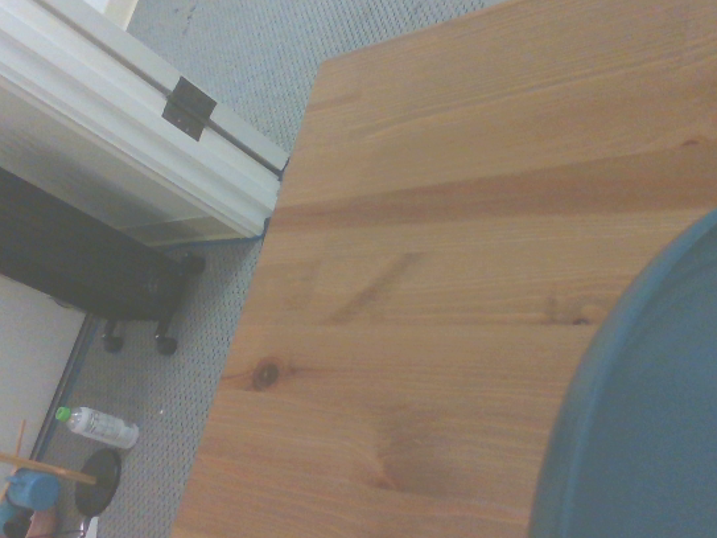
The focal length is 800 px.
(1) please estimate depth for the table seen at (473, 216)
A. 1.5 ft
B. 1.0 ft
Solution: A
(2) please estimate depth for pixel (204, 380)
A. 3.1 ft
B. 10.2 ft
C. 5.6 ft
D. 18.7 ft
Solution: C
(3) please estimate depth for pixel (259, 455)
A. 0.6 ft
B. 1.0 ft
C. 1.6 ft
D. 2.7 ft
Solution: C
(4) please estimate depth for pixel (544, 35)
A. 1.6 ft
B. 0.5 ft
C. 0.9 ft
Solution: A
(5) please estimate depth for pixel (392, 16)
A. 9.3 ft
B. 6.3 ft
C. 13.7 ft
Solution: B
